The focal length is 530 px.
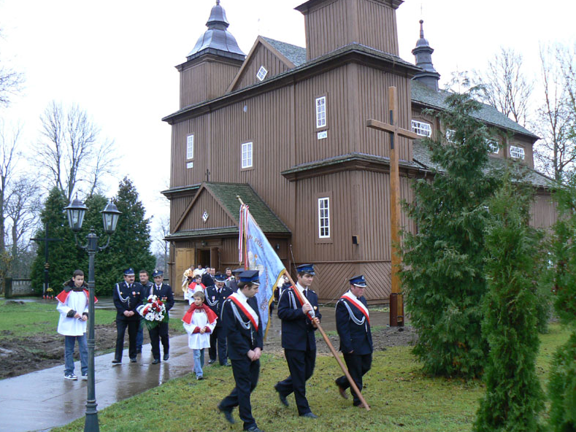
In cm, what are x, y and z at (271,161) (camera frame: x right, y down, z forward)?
(-82, -267, 2586)

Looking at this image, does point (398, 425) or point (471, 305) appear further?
point (471, 305)

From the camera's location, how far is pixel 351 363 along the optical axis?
25.2 feet

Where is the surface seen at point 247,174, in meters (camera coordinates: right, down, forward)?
(-2.08, -2.18, 27.37)

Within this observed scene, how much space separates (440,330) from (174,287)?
855 inches

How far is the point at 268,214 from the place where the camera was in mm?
25092

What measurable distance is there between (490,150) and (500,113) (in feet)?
101

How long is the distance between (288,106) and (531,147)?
2040 centimetres

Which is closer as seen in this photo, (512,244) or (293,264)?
(512,244)

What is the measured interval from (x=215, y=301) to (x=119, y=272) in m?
23.2

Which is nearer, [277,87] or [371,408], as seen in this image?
[371,408]

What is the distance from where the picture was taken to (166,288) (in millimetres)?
11807

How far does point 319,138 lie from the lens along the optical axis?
76.7 feet

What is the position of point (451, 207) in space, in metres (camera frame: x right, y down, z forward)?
(2.94, -0.15, 9.48)

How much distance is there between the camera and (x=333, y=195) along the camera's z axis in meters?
22.6

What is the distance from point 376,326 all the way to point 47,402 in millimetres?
9941

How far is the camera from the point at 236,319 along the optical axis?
675cm

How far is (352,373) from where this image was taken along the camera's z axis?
7721mm

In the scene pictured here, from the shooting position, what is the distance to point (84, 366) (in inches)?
388

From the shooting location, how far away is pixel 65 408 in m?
7.88

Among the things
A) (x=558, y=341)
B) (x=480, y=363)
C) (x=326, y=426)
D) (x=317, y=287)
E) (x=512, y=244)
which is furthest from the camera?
(x=317, y=287)

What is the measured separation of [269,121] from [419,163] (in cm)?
752

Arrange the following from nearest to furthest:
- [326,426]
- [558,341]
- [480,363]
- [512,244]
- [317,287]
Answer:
1. [512,244]
2. [326,426]
3. [480,363]
4. [558,341]
5. [317,287]
